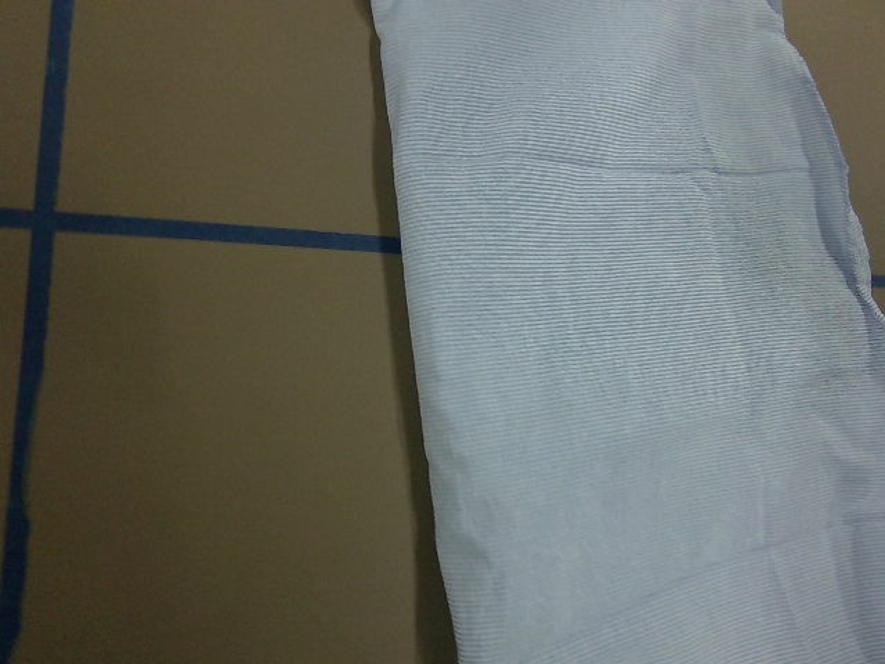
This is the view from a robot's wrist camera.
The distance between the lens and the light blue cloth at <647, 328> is 38.3 cm.
